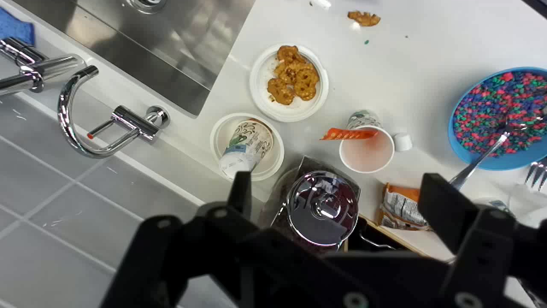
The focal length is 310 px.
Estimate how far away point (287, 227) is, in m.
0.606
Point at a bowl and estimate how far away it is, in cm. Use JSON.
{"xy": [293, 112], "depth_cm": 63.6}
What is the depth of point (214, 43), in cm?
64.9
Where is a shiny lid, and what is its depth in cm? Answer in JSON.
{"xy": [322, 200], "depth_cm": 59.6}
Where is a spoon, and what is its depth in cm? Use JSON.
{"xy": [507, 128], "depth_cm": 53.0}
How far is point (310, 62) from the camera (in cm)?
58.5
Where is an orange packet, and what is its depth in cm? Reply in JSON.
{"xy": [336, 134], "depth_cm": 55.9}
